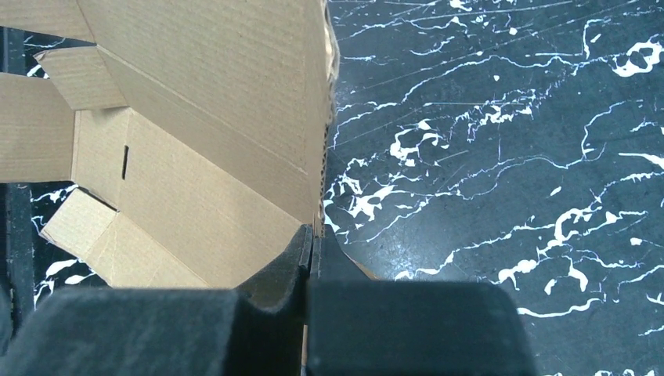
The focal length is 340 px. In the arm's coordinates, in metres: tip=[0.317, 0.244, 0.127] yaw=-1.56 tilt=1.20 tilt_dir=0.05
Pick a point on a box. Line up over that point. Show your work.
Box: pixel (176, 117)
Going straight down, the gripper lands at: (334, 262)
Offset right in the picture: about -0.091 m
Offset up in the picture: about 0.080 m
Picture right, in the arm's axes = (cos(yaw), sin(yaw)) = (cos(-1.56), sin(-1.56)) = (0.011, -1.000)
Picture up, in the arm's axes = (-sin(yaw), cos(yaw)) = (1.000, 0.011)
Move = offset right * picture right + offset up * picture up = -0.091 * (0.011, -1.000) + 0.080 * (1.000, 0.011) = (0.079, 0.092) m
Target = tip + move = (0.317, 0.244) + (0.079, 0.092) = (0.396, 0.336) m
Length of the move = sqrt(0.079^2 + 0.092^2) = 0.121 m
Already lined up (within 0.02 m)? 0.121 >= 0.02, so no
